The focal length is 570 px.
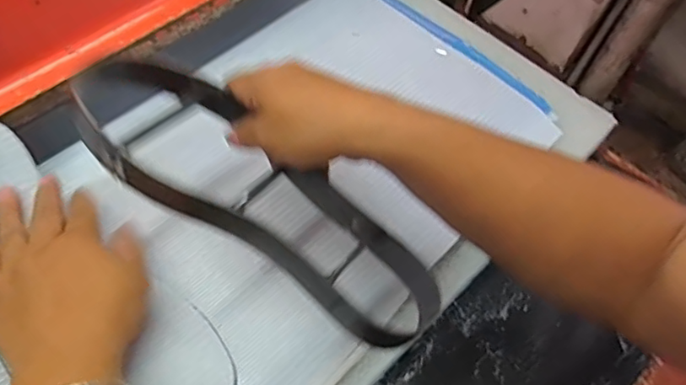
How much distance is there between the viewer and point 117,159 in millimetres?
362

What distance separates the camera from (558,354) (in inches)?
18.89

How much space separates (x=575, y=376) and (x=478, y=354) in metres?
0.078

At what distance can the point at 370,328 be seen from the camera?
0.354 metres

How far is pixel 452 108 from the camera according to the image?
59.6cm

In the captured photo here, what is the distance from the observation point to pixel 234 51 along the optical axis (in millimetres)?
589

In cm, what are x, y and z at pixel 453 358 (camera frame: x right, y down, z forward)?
(9.2, 13.8, 47.8)

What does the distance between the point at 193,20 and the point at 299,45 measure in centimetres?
12.9

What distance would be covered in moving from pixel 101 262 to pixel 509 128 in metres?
0.404

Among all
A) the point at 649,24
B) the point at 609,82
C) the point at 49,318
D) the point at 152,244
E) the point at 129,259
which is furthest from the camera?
the point at 609,82

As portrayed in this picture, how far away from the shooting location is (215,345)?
1.366ft

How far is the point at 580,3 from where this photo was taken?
176.1 cm

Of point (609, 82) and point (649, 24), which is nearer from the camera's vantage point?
point (649, 24)

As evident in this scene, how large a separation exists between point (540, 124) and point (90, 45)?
1.372ft

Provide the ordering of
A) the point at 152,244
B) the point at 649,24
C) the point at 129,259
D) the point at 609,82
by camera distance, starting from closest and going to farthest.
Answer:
the point at 129,259 < the point at 152,244 < the point at 649,24 < the point at 609,82

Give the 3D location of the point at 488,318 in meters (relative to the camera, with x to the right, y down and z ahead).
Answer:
(0.127, 0.110, 0.501)

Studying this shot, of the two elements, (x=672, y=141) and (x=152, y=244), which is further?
(x=672, y=141)

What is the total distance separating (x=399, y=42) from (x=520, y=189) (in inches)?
12.20

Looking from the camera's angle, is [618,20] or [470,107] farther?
[618,20]

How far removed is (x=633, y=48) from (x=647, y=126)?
423mm

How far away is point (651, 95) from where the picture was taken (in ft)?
6.560

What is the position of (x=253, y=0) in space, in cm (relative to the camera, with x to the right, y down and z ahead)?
(-9.4, -20.2, 60.3)

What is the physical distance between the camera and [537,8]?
1866 millimetres
